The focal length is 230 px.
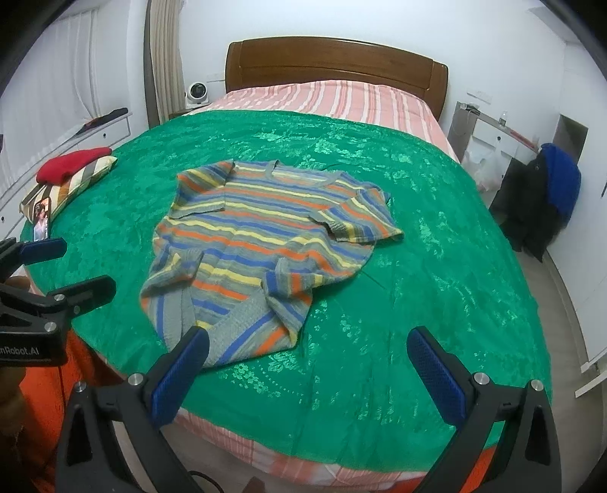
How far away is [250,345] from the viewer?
0.245m

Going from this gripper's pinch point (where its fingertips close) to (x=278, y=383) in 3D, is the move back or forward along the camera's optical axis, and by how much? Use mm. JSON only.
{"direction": "forward", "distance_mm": 99}

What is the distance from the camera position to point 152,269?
0.290 meters

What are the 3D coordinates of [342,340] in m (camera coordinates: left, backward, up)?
(-0.044, -0.263, -0.100)

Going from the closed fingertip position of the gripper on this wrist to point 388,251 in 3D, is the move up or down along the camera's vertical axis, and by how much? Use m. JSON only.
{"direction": "up", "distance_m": 0.045}

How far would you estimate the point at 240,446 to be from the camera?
0.627ft

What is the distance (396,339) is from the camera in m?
0.260

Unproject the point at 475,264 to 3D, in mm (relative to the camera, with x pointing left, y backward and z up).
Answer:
(-330, -367, -16)

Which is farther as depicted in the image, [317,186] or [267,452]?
[317,186]

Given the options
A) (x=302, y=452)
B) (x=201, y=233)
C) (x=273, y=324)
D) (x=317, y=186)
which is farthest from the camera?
(x=317, y=186)

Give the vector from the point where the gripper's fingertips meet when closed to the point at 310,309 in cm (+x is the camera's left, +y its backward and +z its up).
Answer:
(-0.6, -16.0, -3.0)

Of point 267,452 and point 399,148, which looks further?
point 399,148

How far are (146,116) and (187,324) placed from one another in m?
2.493

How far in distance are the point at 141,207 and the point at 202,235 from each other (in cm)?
21.2

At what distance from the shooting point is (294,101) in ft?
4.408

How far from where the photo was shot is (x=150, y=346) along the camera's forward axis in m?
0.231

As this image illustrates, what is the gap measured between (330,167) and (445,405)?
590 millimetres

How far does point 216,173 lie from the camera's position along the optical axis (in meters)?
0.457

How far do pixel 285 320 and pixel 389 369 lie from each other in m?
0.137

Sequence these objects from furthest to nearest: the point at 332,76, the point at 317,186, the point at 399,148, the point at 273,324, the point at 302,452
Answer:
1. the point at 332,76
2. the point at 399,148
3. the point at 317,186
4. the point at 273,324
5. the point at 302,452

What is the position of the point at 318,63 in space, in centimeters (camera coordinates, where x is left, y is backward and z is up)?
(-10.3, -142.6, 158.0)

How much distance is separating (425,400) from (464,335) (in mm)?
113

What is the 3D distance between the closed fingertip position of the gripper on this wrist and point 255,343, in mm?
145

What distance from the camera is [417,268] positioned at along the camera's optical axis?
0.340 metres

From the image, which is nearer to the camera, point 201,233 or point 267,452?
point 267,452

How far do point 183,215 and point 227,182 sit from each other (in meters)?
0.144

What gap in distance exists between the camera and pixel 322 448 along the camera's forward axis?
18.1cm
